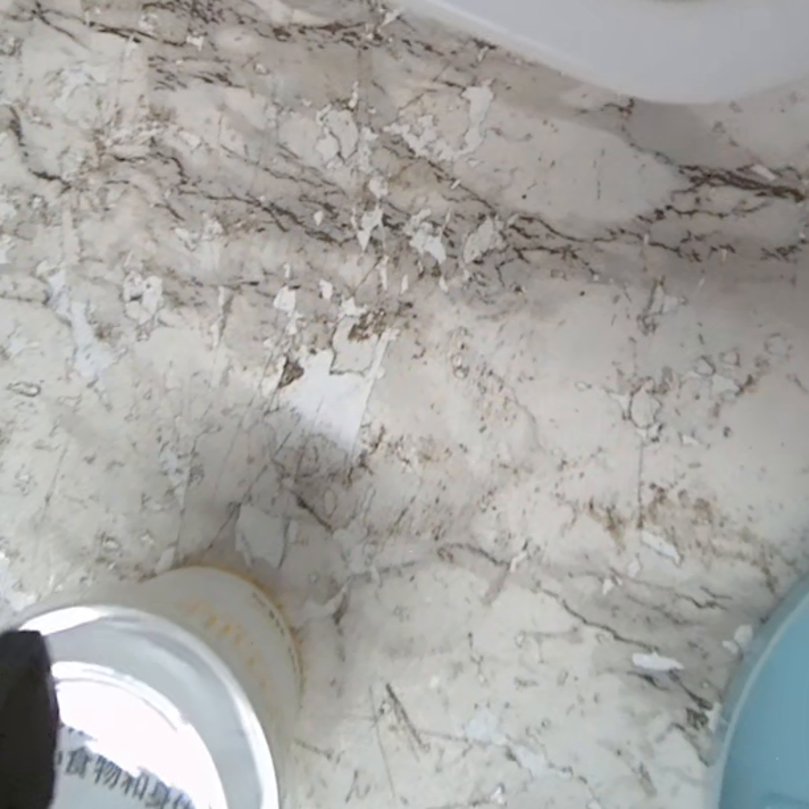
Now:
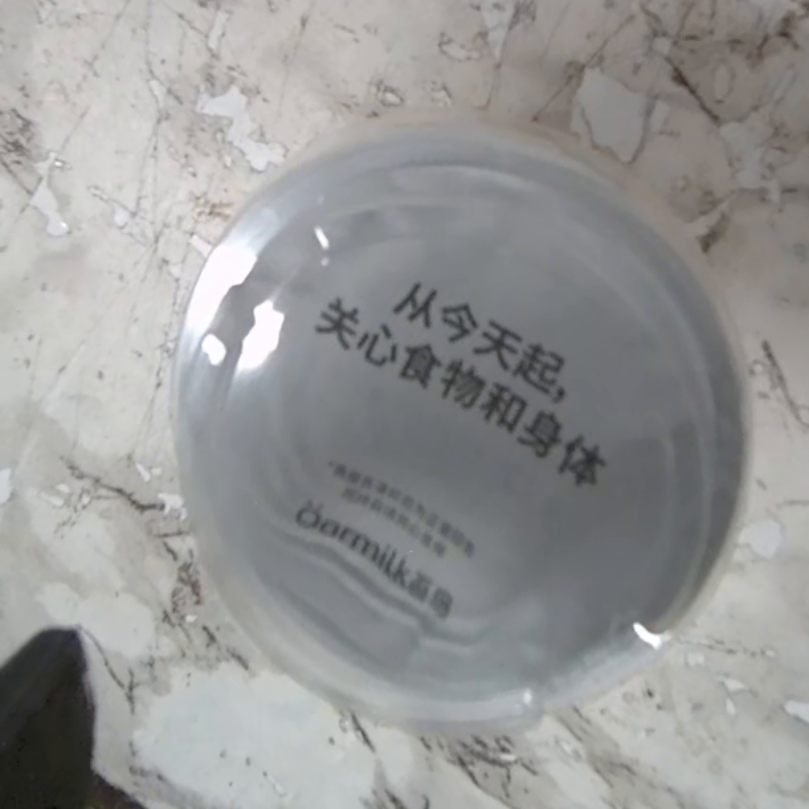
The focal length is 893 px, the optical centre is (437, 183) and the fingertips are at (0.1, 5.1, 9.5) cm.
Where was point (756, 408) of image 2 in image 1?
[391, 739]
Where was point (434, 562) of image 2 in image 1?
out of view
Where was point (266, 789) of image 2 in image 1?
out of view
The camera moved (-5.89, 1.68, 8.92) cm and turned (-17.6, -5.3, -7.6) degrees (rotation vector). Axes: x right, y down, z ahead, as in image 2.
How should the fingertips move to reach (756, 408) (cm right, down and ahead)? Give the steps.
In image 1: (391, 739)
Lens distortion: small
Without the rotation = (391, 739) rotated by (17.6, 5.3, 7.6) degrees = (427, 406)
Shift in x = 427 - 756 = -329 px
Pixels from centre = 427 - 437 = -10 px
Depth = (focal length * move right - pixels from centre * move ahead) / shift = (893 * (-5.89) - (-10) * 8.92) / (-329) = (-5259.77 - (-89.2)) / (-329) = -5170.57 / (-329) = 15.7 cm
Right of the camera: about 5.6 cm
Down from the camera: about 3.7 cm
From the fingertips = (right, down, depth) - fingertips = (5.6, 3.7, 15.7) - (0.1, 5.1, 9.5) = (5.5, -1.4, 6.2) cm
Is that point where the fingertips would close? no
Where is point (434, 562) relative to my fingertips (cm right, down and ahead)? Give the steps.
In image 1: out of view, so can't triangulate
Depth: about 9.6 cm
Right of the camera: about 0.0 cm
Down from the camera: about 3.8 cm
From the fingertips = (right, down, depth) - fingertips = (0.0, 3.8, 9.6) - (0.1, 5.1, 9.5) = (-0.1, -1.3, 0.1) cm
Is that point where the fingertips would close? maybe
